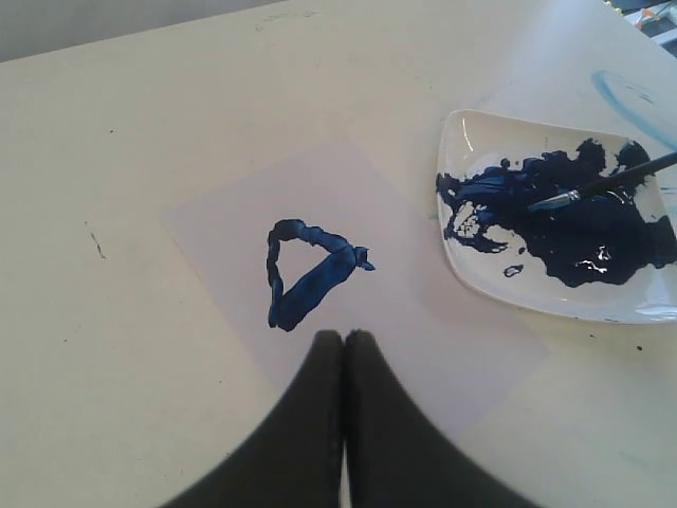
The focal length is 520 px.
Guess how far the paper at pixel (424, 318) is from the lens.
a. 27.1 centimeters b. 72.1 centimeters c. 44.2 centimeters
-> c
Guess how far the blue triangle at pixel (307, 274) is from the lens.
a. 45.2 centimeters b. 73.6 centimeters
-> a
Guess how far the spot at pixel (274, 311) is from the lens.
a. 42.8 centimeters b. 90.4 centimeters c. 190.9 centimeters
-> a
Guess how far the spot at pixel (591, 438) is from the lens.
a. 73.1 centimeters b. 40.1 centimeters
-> b
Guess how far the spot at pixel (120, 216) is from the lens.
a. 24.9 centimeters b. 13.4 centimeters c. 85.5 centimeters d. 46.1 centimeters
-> d
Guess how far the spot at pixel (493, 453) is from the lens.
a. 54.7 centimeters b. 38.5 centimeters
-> b
